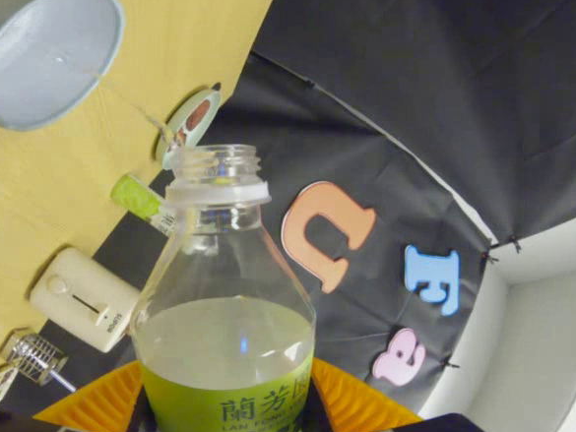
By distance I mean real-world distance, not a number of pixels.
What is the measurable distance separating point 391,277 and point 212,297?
3.299 ft

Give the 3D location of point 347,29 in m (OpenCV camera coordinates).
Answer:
(0.204, -0.632, 0.771)

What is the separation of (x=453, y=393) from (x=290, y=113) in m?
1.670

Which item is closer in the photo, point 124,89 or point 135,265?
point 124,89

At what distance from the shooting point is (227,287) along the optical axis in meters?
0.094

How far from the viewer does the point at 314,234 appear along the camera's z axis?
0.906m

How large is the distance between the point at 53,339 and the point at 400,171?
1214mm

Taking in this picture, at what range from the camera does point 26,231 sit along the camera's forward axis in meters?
0.346

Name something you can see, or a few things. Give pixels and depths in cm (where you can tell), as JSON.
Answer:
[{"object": "small cream box", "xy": [84, 298]}, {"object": "bottle", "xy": [224, 332], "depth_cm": 8.7}, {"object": "cup", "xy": [18, 46]}]

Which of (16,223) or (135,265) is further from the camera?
(135,265)

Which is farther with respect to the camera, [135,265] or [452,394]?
[452,394]

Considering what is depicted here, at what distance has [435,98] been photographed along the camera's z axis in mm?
878

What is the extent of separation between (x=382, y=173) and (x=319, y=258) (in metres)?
0.410

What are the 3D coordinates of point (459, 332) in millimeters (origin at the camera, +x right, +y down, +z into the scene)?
(772, 551, 1141)

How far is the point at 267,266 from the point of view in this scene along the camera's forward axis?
10.2 cm

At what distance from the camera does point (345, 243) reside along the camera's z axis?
946 mm

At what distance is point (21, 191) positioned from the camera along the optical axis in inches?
11.45

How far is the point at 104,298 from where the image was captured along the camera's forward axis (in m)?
0.419
